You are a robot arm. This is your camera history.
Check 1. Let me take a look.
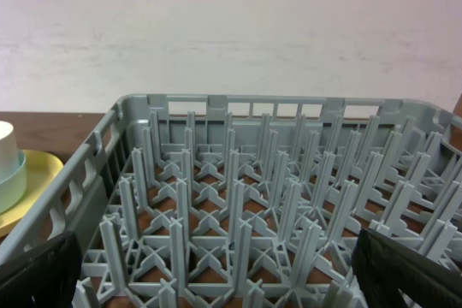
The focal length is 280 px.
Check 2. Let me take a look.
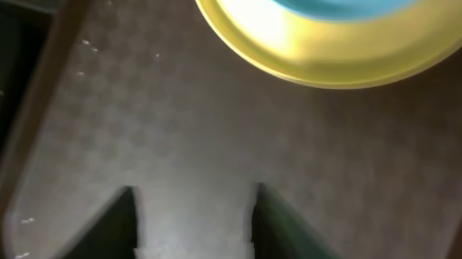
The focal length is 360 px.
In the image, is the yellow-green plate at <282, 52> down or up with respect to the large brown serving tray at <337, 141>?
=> up
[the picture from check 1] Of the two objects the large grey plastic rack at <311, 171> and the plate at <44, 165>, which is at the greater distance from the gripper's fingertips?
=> plate
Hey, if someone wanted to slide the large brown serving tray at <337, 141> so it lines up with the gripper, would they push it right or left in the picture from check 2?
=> left
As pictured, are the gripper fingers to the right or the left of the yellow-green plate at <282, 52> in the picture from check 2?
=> left
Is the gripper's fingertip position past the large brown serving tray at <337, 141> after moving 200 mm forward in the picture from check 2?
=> Yes
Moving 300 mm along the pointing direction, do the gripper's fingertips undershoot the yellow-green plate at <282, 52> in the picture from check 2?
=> No
